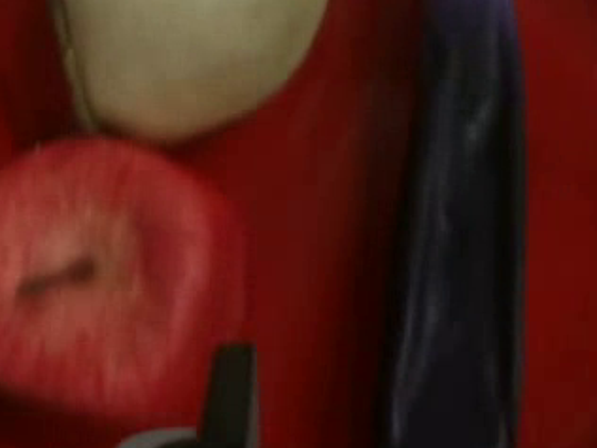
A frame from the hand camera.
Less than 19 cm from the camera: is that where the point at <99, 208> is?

no

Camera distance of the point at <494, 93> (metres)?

Maybe 0.304 m.

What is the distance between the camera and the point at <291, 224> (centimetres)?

Roughly 32.9 cm.

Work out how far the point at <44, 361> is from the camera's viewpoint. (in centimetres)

26.2 cm, roughly.

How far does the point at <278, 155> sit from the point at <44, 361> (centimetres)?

Looks like 10.3 cm.

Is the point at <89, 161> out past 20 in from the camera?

no

